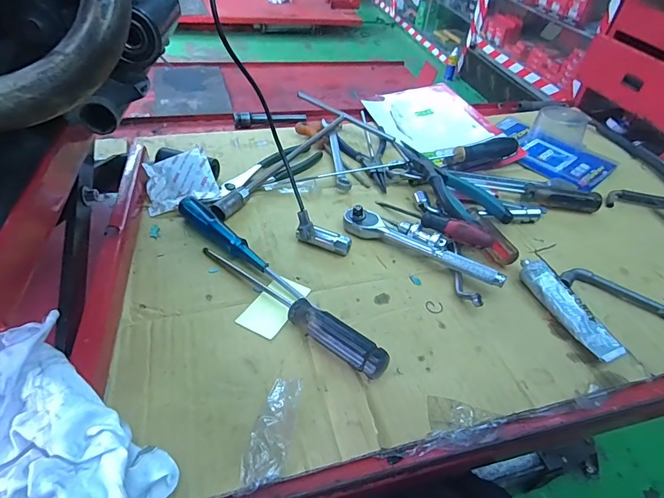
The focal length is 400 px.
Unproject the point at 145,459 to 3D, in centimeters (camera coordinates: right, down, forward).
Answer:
(-12.2, 13.8, 25.4)

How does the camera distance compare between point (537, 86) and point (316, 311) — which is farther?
point (537, 86)

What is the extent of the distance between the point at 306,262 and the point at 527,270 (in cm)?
24.2

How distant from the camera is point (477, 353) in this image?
0.370 meters

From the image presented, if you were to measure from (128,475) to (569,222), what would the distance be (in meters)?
0.557

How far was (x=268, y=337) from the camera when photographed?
1.201ft

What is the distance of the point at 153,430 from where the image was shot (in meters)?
0.295

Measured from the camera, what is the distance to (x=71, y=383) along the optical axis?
26.5cm

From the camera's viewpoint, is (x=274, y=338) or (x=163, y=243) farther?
(x=163, y=243)

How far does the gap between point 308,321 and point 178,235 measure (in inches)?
8.07

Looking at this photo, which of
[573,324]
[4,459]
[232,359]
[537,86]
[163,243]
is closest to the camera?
[4,459]

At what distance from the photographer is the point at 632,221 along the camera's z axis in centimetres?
55.1

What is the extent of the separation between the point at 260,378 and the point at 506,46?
2626 millimetres

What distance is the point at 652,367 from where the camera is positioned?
0.371 m

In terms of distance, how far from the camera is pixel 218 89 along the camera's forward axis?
196.4 centimetres

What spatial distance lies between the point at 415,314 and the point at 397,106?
481mm

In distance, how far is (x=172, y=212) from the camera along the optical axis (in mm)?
494

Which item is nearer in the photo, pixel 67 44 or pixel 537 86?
pixel 67 44

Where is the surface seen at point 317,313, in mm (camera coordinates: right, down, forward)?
(-13, 59, 358)

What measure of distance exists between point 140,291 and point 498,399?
35.5 cm

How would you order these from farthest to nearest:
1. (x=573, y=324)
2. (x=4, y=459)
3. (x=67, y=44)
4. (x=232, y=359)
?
1. (x=573, y=324)
2. (x=232, y=359)
3. (x=4, y=459)
4. (x=67, y=44)

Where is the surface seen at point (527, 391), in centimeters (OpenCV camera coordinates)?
(17.2, 12.6, 34.2)

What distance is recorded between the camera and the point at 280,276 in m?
0.412
